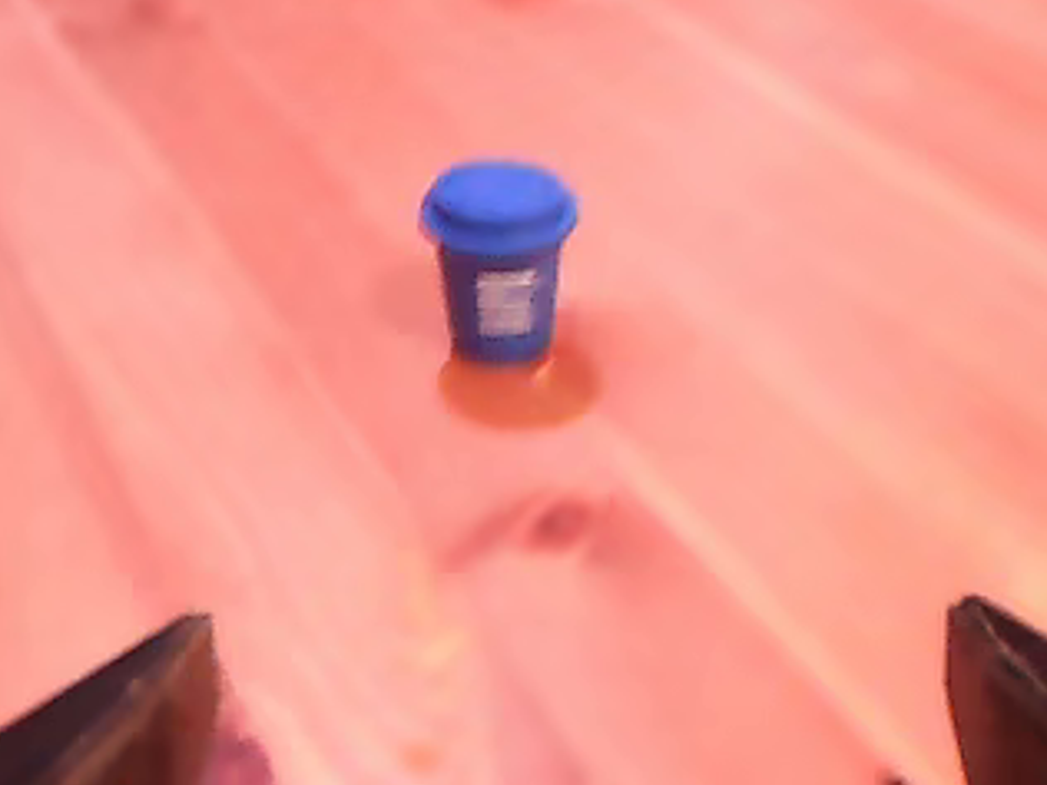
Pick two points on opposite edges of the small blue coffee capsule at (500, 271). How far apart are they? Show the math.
Real size ≈ 4.9 cm
Edges: (500, 160), (500, 366)
Apparent size = 366 - 160 = 206 px
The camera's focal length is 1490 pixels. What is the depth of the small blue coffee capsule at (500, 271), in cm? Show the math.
Depth = focal length × real size / apparent size = 1490 × 4.9 / 206 = 35.4 cm
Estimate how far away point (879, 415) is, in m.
0.34
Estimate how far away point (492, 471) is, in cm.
32.4
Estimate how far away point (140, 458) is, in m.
0.33
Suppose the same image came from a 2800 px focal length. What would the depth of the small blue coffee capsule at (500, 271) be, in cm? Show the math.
Depth = focal length × real size / apparent size = 2800 × 4.9 / 206 = 66.6 cm
